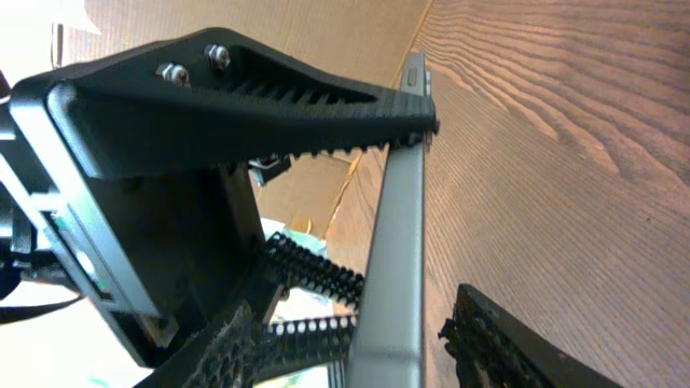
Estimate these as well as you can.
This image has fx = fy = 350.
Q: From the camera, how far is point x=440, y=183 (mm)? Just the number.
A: 410
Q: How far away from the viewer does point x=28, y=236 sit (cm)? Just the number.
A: 10.1
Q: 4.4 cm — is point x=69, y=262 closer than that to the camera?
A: No.
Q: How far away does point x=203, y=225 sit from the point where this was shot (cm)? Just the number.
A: 12.8
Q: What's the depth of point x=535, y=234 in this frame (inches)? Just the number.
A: 10.3
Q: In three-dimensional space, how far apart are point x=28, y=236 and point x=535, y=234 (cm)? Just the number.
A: 28.7
